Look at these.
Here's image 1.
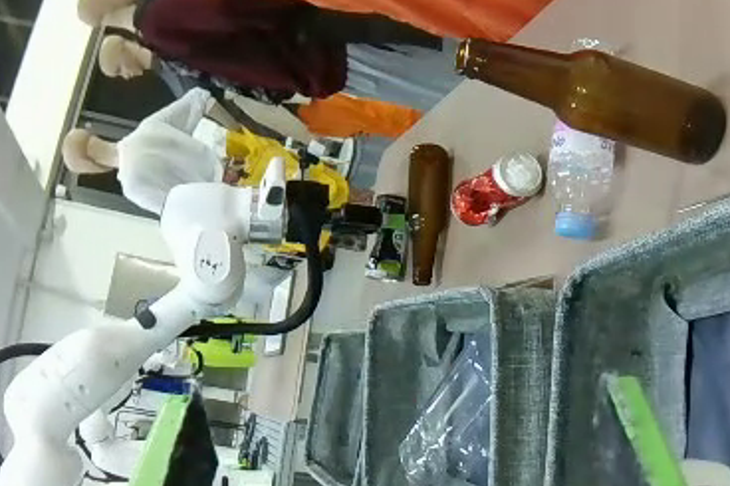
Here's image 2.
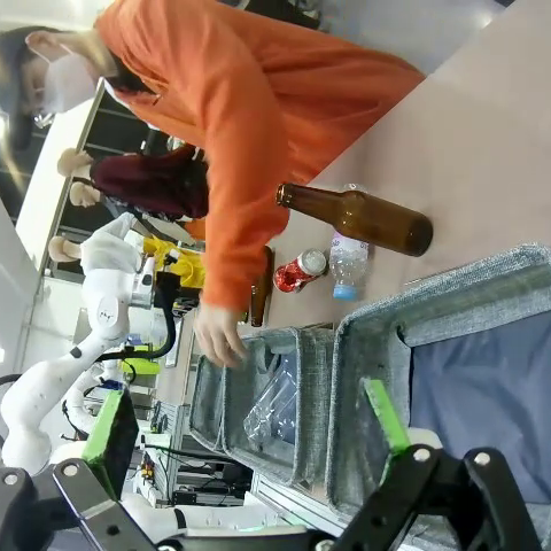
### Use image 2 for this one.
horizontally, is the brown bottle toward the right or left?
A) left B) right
B)

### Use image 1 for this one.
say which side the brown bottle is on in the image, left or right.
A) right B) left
A)

